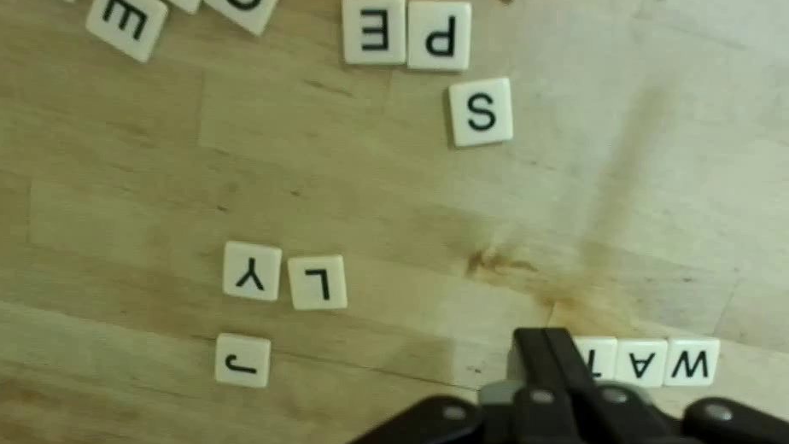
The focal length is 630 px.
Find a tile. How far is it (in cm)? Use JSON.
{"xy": [376, 25], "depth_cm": 18.7}
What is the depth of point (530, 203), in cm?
21.2
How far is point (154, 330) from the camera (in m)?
0.226
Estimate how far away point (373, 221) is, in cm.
21.3
